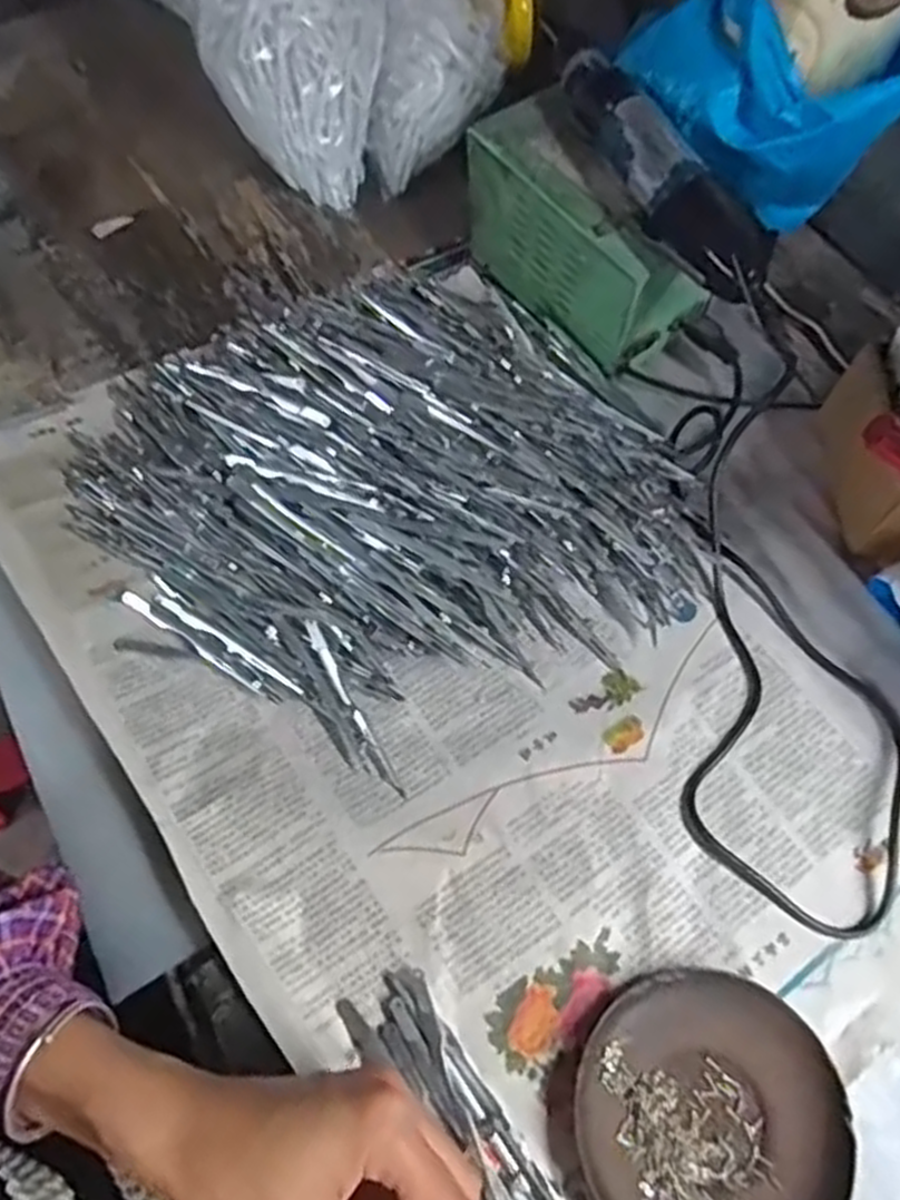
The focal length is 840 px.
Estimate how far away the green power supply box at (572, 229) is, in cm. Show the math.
Edge pixels: (480, 119), (648, 349)
Actual size ~ 18.3 cm
Size in pixels = sqrt((648 - 480)**2 + (349 - 119)**2) = 285 px
Distance = focal length * actual size / size in pixels = 840 * 18.3 / 285 = 53.9 cm
